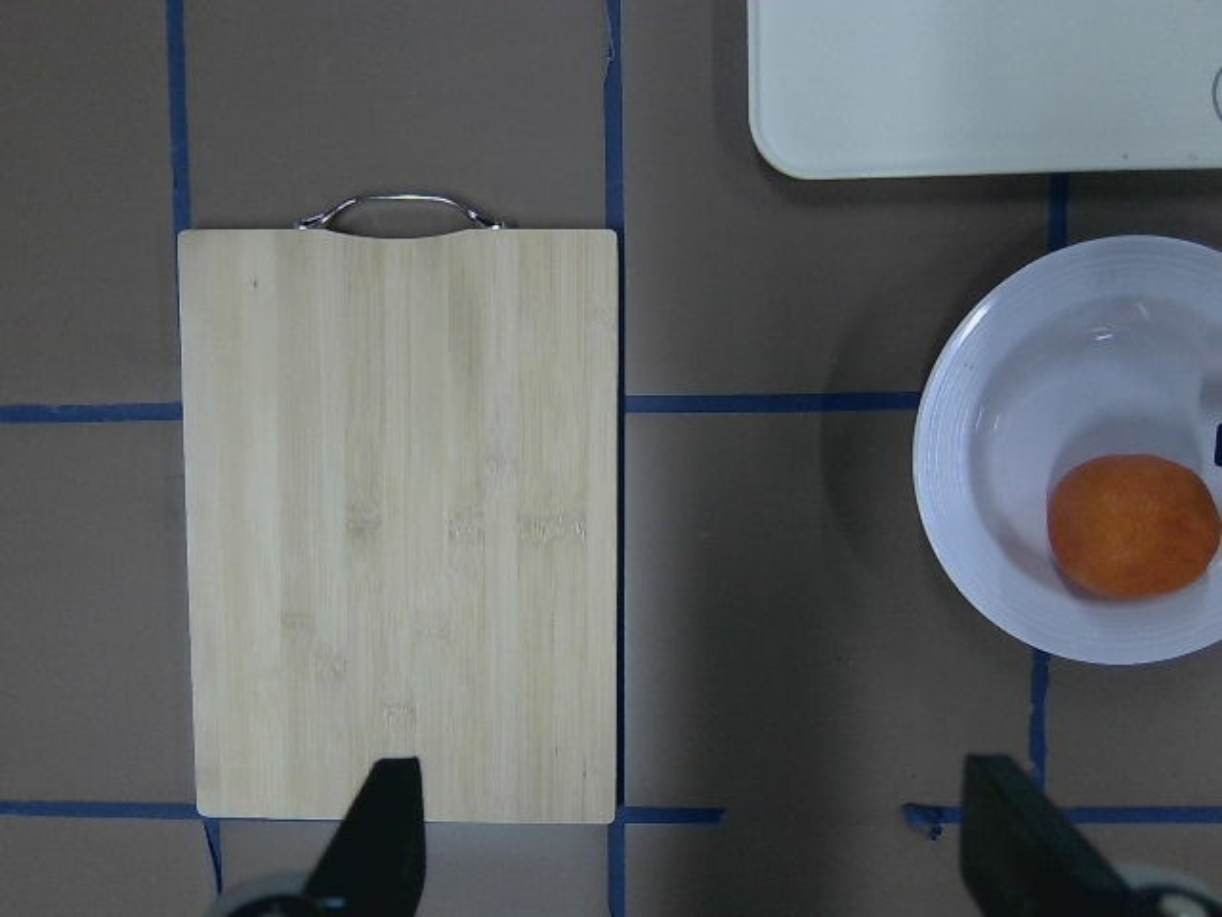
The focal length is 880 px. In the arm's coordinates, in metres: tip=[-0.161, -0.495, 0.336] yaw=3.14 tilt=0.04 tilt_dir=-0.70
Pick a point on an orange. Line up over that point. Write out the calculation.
Orange: pixel (1135, 526)
Spot straight below the gripper: (658, 514)
Gap right in the picture: about 0.230 m
Gap up in the picture: about 0.002 m
Picture right, in the arm's axes = (cos(yaw), sin(yaw)) = (cos(3.14), sin(3.14)) = (-1.000, 0.002)
Picture up, in the arm's axes = (-sin(yaw), cos(yaw)) = (-0.002, -1.000)
Move = gap right * picture right + gap up * picture up = 0.230 * (-1.000, 0.002) + 0.002 * (-0.002, -1.000) = (-0.230, -0.002) m
Goal = tip + move = (-0.161, -0.495) + (-0.230, -0.002) = (-0.391, -0.497) m
Distance to move = sqrt((-0.230)^2 + (-0.002)^2) = 0.230 m
Already lined up (within 0.02 m)? 0.230 >= 0.02, so no
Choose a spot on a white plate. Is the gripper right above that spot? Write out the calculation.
White plate: pixel (1089, 358)
Spot straight below the gripper: (658, 514)
Gap right in the picture: about 0.235 m
Gap up in the picture: about 0.085 m
Picture right, in the arm's axes = (cos(yaw), sin(yaw)) = (cos(3.14), sin(3.14)) = (-1.000, 0.002)
Picture up, in the arm's axes = (-sin(yaw), cos(yaw)) = (-0.002, -1.000)
Move = gap right * picture right + gap up * picture up = 0.235 * (-1.000, 0.002) + 0.085 * (-0.002, -1.000) = (-0.235, -0.085) m
Goal = tip + move = (-0.161, -0.495) + (-0.235, -0.085) = (-0.396, -0.580) m
Distance to move = sqrt((-0.235)^2 + (-0.085)^2) = 0.250 m
Lined up (within 0.02 m)? 0.250 >= 0.02, so no
